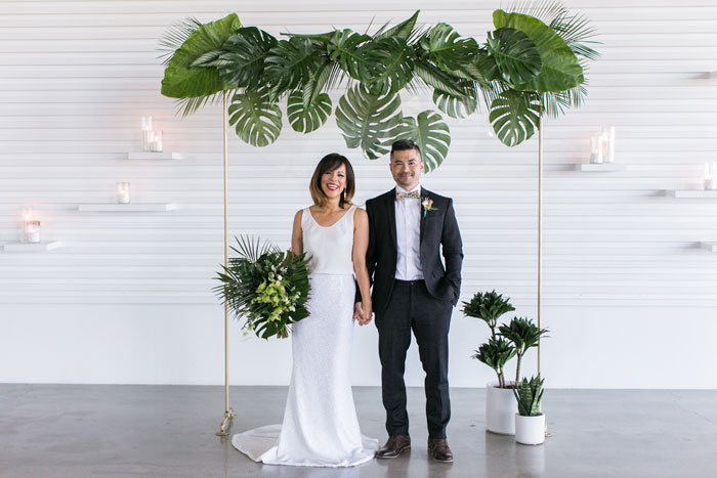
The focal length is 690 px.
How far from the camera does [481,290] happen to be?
5164mm

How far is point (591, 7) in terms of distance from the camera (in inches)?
196

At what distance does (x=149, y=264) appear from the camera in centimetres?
527

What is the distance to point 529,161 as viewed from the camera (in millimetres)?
5078

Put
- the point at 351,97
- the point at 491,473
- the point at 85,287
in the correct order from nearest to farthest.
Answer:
the point at 491,473 → the point at 351,97 → the point at 85,287

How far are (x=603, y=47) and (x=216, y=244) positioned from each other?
3195mm

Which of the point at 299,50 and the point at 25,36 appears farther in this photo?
the point at 25,36

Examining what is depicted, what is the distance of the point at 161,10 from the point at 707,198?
419cm

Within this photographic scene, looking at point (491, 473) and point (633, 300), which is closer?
point (491, 473)

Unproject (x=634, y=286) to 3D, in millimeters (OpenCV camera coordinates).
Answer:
(2060, 352, 5160)

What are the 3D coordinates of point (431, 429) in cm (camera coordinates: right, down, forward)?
(40, 104, 379)

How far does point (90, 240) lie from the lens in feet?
17.3

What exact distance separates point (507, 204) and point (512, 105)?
1.04 m

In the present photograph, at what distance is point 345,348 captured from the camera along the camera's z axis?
3756 mm

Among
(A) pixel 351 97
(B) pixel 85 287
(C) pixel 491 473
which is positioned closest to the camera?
(C) pixel 491 473

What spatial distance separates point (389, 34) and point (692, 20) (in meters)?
2.41

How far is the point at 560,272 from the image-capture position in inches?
204

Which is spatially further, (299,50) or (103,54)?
(103,54)

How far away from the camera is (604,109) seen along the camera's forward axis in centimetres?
504

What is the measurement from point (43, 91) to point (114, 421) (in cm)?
253

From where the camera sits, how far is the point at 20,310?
5.36 metres

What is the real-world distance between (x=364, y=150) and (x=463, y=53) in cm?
95

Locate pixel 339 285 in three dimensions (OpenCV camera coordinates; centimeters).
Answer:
(-10, 25, 373)
